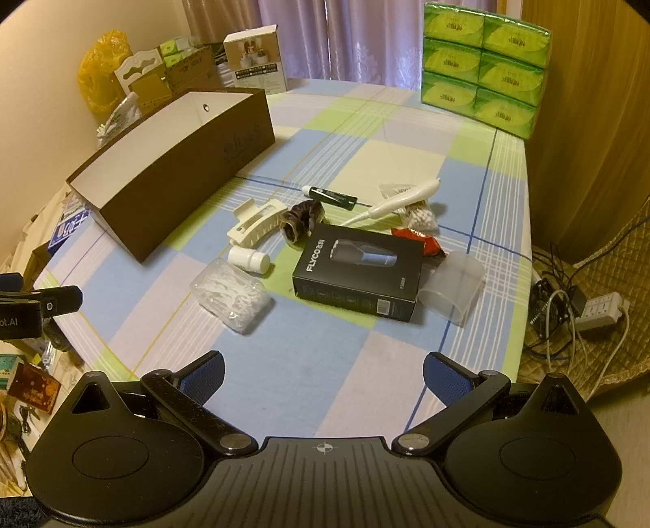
distance camera the brown scrunchie seen at (303, 219)
Answer in millimeters. No need to be exact.

Approximately 366 millimetres.

How far does the camera sit from the black shaver box seen at (358, 276) (millimeters)? No need to be exact.

Maybe 287 millimetres.

From where this photo was taken, how far away is the cream hair clip seen at (254, 223) (millimeters)? No need to be exact.

It's roughly 365 millimetres from the lens.

Report the depth difference of the white handled brush seen at (400, 199) with respect to the table seen at (325, 366). Answer in millimeters. No need to be exact.

74 millimetres farther.

the red wrapper seen at (423, 240) vs the dark green tube seen at (330, 196), which is further away

Looks like the dark green tube.

What distance is the small white bottle seen at (249, 258) from the camera at (millimeters)? No need to be exact.

About 337 millimetres.

Is the distance from the camera to point (106, 286) smaller than the distance from the camera to point (331, 336)? Return a boolean.

False

